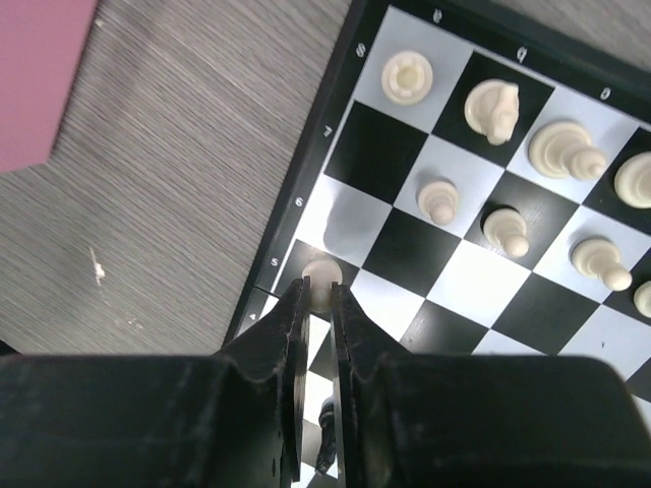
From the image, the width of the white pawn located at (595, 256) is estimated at 22 millimetres.
